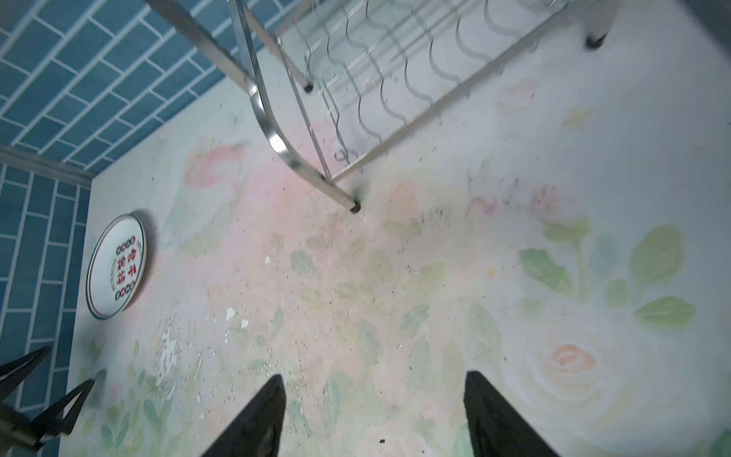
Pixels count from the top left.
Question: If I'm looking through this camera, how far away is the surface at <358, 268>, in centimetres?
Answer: The camera is 32.9 cm from the surface at <358, 268>.

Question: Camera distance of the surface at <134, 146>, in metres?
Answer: Looks like 0.651 m.

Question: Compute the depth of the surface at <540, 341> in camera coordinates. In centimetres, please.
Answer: Depth: 24.0 cm.

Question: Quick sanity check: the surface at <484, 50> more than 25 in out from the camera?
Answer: no

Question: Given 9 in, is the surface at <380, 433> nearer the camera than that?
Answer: no

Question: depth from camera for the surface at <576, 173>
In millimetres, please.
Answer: Its depth is about 256 mm.

